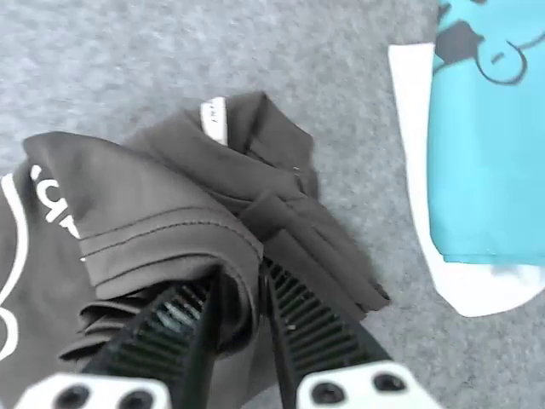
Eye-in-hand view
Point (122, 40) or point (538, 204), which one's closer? point (538, 204)
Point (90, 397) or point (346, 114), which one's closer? point (90, 397)
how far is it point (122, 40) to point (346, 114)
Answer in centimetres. 14.4 cm
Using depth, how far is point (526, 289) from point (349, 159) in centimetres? 12.8 cm
